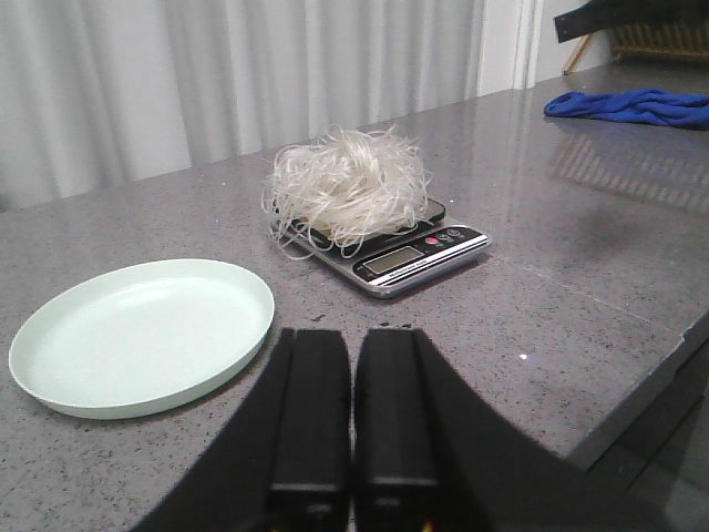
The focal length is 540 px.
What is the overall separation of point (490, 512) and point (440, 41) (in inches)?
41.50

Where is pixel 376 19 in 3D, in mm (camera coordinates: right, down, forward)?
(35, -377, 927)

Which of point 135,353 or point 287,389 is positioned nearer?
point 287,389

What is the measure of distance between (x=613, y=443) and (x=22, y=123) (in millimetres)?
724

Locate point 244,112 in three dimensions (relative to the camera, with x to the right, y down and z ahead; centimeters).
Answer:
(-17.4, -20.2, 85.5)

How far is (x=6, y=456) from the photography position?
0.328 meters

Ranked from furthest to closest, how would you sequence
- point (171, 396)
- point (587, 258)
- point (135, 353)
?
point (587, 258)
point (135, 353)
point (171, 396)

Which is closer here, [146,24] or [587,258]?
[587,258]

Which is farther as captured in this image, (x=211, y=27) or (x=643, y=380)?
(x=211, y=27)

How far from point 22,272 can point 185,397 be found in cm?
29.2

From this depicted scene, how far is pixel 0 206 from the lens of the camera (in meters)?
0.695

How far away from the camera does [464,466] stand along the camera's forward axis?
0.068 meters

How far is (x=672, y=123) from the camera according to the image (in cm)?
89.9

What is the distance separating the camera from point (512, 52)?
1170mm

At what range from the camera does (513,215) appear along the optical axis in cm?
61.0

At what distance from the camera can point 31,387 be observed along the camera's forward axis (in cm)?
35.9

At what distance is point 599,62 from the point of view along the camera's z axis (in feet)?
4.613

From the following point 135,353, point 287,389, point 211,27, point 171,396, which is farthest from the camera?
point 211,27

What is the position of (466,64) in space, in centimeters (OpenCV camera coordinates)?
(22.7, -36.0, 111.1)

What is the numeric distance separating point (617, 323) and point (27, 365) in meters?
0.436

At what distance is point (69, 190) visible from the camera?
0.726 meters

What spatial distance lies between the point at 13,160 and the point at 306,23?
18.19 inches

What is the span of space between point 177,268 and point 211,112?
1.380 feet
